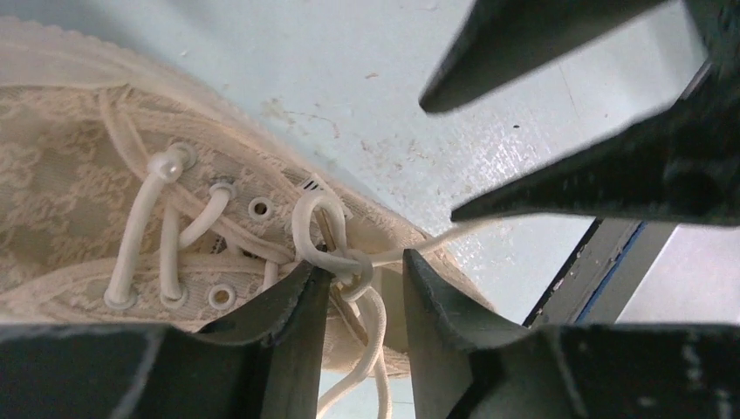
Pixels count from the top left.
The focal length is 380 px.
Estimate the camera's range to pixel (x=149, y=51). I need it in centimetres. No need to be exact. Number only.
15

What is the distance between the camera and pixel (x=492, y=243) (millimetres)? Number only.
280

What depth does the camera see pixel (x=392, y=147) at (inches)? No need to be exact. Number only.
9

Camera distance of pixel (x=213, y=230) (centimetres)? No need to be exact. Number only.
15

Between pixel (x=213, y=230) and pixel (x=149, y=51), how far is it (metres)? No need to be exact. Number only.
0.08

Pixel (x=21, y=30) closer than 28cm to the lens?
yes

